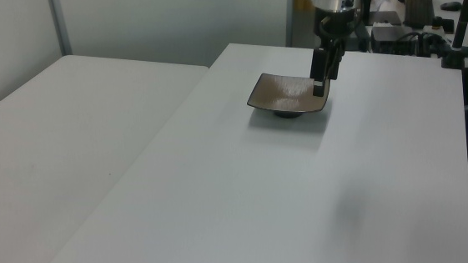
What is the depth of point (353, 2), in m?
0.938
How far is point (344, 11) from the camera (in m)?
0.957
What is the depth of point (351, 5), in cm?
92.8
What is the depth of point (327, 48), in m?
0.991
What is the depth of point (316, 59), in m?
0.979
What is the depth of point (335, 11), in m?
0.953
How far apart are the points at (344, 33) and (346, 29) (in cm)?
0.9
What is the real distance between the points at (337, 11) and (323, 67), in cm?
10.4
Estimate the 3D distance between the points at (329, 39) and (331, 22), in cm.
3.2
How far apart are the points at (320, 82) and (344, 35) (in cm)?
9.8
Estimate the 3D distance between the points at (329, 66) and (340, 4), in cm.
12.0
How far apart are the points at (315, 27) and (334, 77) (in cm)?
14.7
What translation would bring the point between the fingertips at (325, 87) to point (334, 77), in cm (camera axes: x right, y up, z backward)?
2.6, 2.6, -2.5
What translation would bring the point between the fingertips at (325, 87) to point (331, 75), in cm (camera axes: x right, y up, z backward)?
1.9, 3.0, -2.7
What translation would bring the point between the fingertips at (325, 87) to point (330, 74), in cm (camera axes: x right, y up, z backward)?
1.7, 3.2, -2.7
